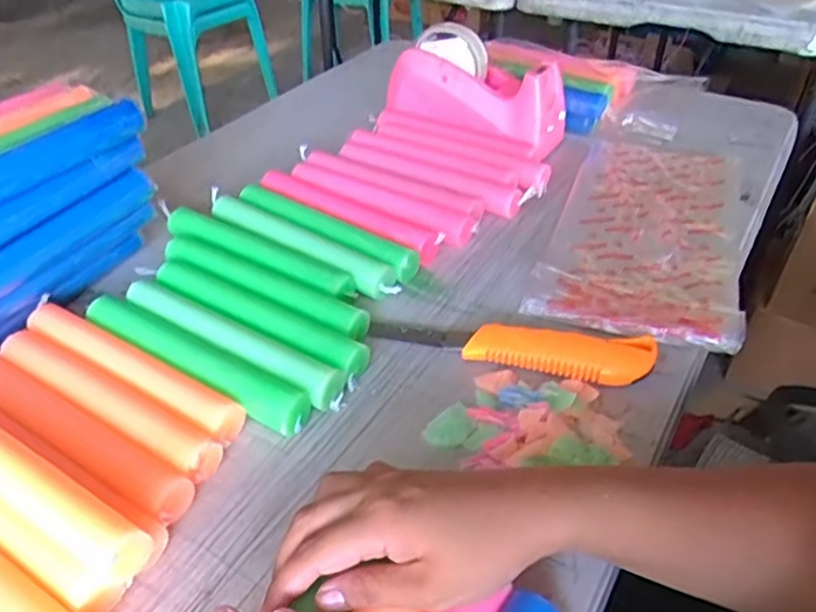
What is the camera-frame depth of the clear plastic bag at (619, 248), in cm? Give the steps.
Edge pixels: (520, 312), (743, 312)
Actual size across the line of sight ≈ 20.2 cm
Size in pixels = 743 - 520 = 223 px
Focal length ≈ 680 px
Distance = focal length × actual size / size in pixels = 680 × 20.2 / 223 = 61.6 cm
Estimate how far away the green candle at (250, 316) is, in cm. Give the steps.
Edge pixels: (162, 264), (366, 367)
Actual size across the line of sight ≈ 17.5 cm
Size in pixels = √((366 - 162)² + (367 - 264)²) = 229 px
Distance = focal length × actual size / size in pixels = 680 × 17.5 / 229 = 52.0 cm
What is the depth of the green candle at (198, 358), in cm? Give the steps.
Edge pixels: (90, 303), (306, 423)
Actual size across the line of sight ≈ 17.5 cm
Size in pixels = √((306 - 90)² + (423 - 303)²) = 247 px
Distance = focal length × actual size / size in pixels = 680 × 17.5 / 247 = 48.2 cm
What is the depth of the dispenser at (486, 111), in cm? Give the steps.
Edge pixels: (396, 60), (565, 119)
Actual size across the line of sight ≈ 19.5 cm
Size in pixels = √((565 - 396)² + (119 - 60)²) = 179 px
Distance = focal length × actual size / size in pixels = 680 × 19.5 / 179 = 74.1 cm
